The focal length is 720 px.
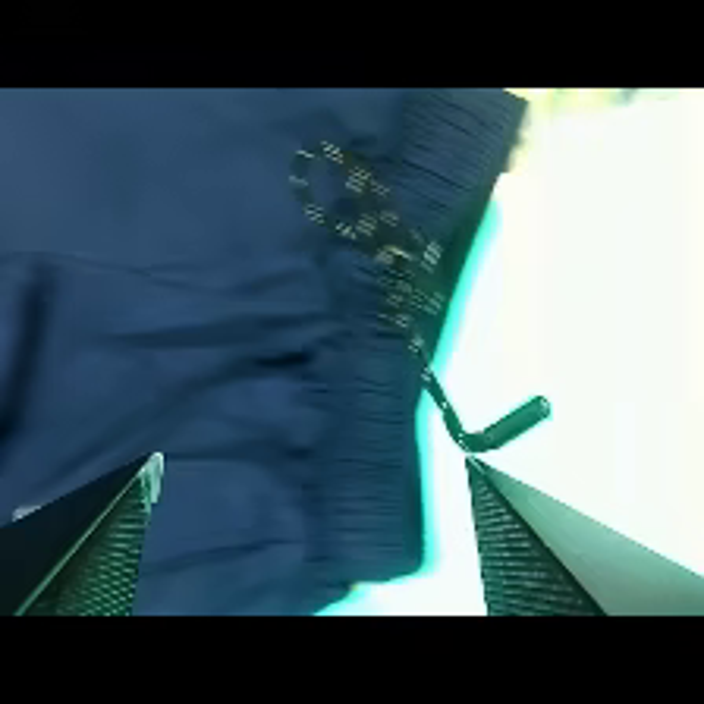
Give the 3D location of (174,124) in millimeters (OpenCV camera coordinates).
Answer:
(-70, -142, 382)

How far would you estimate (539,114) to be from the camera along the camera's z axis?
348 millimetres

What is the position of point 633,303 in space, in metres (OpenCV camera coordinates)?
(0.148, -0.040, 0.326)

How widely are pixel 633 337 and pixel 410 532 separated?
137 mm

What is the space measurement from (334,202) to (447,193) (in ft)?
0.188

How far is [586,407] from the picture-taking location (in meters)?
0.332

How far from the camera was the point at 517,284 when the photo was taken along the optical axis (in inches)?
13.72

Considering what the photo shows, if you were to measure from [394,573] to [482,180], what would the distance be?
0.195 m

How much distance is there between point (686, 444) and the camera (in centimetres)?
31.4

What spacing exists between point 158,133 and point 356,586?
0.258 metres

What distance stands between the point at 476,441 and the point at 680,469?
0.290ft

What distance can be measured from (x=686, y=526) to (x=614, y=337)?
8.8 cm

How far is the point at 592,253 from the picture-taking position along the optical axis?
0.335m

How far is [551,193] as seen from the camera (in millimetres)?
344

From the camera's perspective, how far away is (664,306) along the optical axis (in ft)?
1.051

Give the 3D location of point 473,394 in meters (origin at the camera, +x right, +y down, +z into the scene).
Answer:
(0.082, 0.002, 0.354)

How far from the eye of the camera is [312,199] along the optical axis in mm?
376

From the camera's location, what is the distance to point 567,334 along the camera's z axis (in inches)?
13.27
